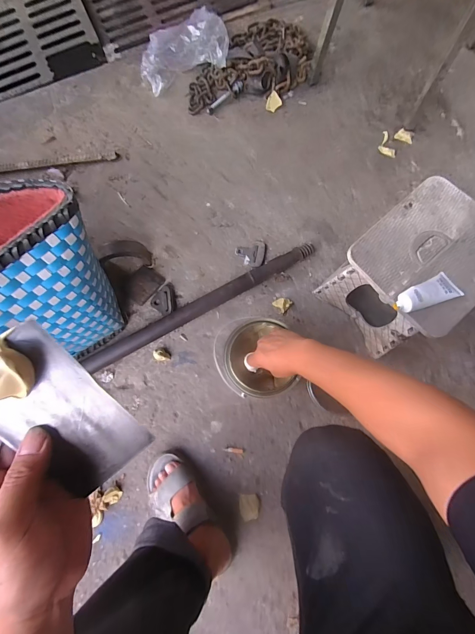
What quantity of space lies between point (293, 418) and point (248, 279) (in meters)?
0.35

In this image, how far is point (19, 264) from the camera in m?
0.44

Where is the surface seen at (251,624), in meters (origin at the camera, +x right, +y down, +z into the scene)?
(0.028, 0.633, 0.608)

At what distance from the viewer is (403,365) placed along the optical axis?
731 millimetres

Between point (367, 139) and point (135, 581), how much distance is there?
113.3 centimetres

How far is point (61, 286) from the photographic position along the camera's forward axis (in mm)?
503

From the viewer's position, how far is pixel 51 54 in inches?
40.13

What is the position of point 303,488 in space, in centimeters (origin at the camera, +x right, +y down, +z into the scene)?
(9.2, 23.7, 40.9)

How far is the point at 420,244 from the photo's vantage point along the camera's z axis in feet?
1.85

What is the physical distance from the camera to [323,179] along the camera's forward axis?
2.780ft

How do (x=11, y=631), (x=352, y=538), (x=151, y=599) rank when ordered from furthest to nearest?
(x=151, y=599), (x=352, y=538), (x=11, y=631)

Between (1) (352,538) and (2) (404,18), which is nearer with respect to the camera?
(1) (352,538)

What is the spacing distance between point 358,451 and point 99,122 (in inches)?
43.63

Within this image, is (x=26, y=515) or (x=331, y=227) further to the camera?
(x=331, y=227)

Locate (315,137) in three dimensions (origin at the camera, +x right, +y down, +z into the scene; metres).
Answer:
(0.233, -0.534, 0.878)

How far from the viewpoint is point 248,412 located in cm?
69.7

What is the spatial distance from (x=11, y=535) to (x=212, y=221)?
2.508 ft

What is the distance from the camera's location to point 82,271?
0.52 metres

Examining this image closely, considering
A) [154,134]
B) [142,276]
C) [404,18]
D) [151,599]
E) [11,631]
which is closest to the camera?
[11,631]

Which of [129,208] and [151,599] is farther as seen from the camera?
[129,208]

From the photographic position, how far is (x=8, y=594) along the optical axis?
0.17 m

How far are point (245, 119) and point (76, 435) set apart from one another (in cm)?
98.9

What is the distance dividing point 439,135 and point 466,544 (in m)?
1.08
